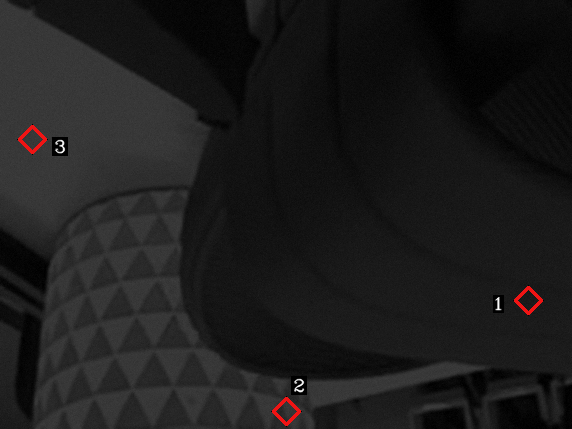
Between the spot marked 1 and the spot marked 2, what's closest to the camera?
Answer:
The spot marked 1.
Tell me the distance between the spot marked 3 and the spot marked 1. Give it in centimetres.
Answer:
32.5 centimetres.
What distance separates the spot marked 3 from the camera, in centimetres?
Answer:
39.8 centimetres.
